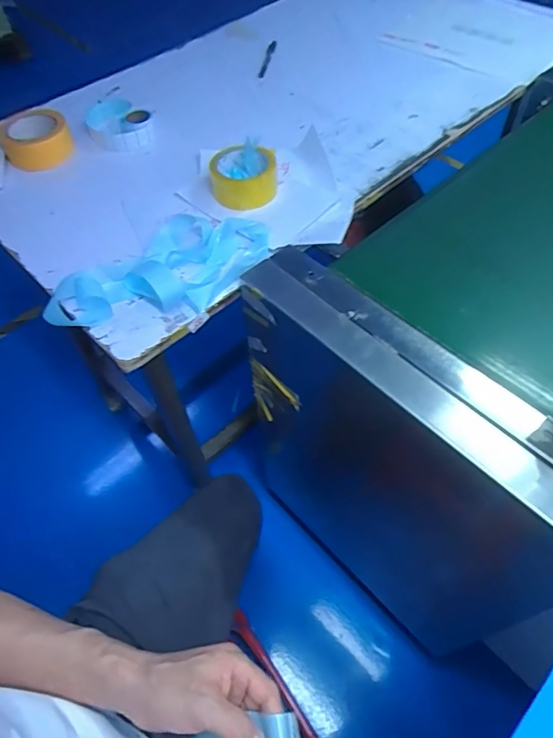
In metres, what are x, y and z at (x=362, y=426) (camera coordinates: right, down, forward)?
(0.190, 0.128, 1.115)

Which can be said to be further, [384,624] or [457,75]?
[384,624]

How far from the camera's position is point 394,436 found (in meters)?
1.106

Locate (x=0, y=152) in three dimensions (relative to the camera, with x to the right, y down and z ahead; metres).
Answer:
(-0.469, -0.368, 0.855)

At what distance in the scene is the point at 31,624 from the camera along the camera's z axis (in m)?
0.432

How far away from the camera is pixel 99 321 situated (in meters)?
0.640

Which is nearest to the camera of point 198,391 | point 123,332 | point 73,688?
point 73,688

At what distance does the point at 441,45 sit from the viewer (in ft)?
3.456

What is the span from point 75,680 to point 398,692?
97.5 cm

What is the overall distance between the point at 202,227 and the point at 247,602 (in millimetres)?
971

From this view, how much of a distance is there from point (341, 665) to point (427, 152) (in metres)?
1.120

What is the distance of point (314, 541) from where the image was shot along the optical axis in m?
1.258

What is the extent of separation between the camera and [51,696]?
0.412 meters

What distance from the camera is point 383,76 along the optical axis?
0.982 m

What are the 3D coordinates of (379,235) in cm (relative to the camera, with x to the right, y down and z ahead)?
(14.7, -19.1, 72.2)

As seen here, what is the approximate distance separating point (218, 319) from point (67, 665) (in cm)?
112.9

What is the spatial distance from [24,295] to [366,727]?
60.46 inches

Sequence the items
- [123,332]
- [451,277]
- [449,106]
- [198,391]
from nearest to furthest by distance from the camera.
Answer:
1. [123,332]
2. [451,277]
3. [449,106]
4. [198,391]

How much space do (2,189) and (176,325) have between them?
45.7cm

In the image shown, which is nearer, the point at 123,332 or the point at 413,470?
the point at 123,332

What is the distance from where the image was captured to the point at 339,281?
625mm

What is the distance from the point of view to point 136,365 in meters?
0.610

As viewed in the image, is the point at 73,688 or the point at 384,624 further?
the point at 384,624
